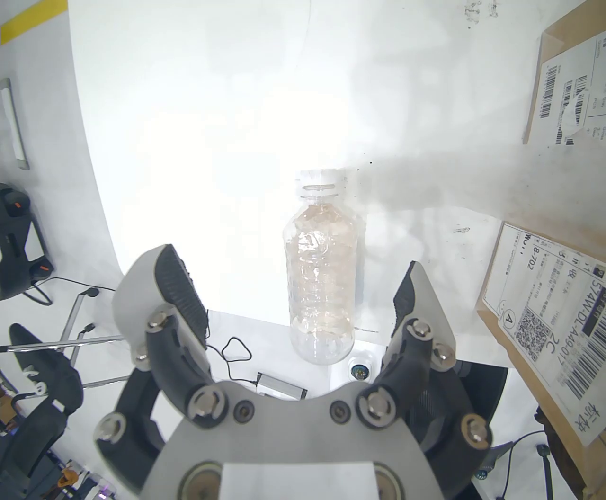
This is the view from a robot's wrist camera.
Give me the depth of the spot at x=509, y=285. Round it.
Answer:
Around 7in.
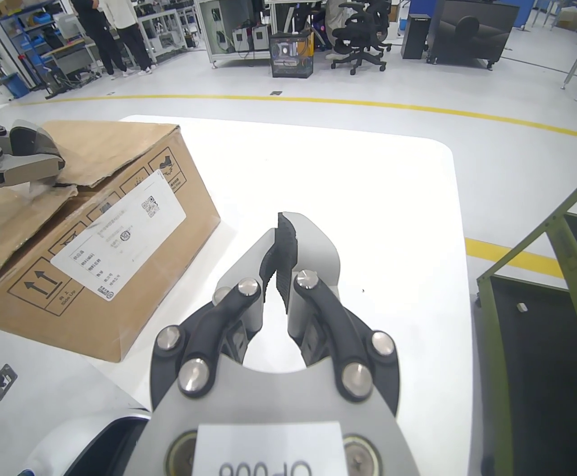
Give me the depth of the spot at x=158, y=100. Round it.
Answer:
Around 102in.
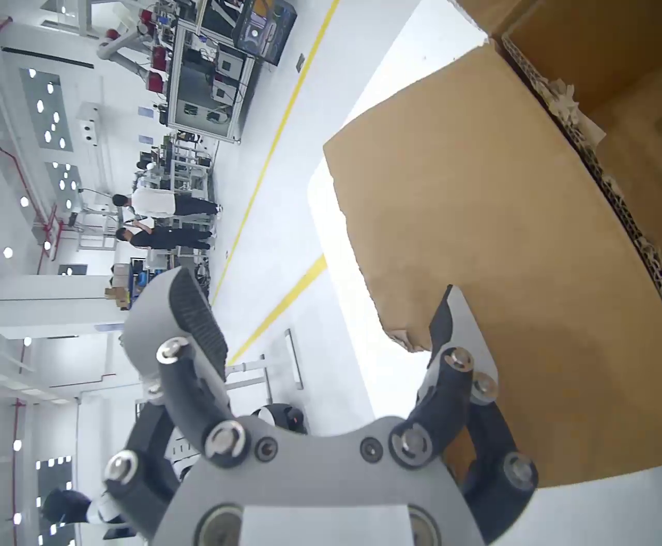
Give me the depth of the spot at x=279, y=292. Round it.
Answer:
Around 90in.
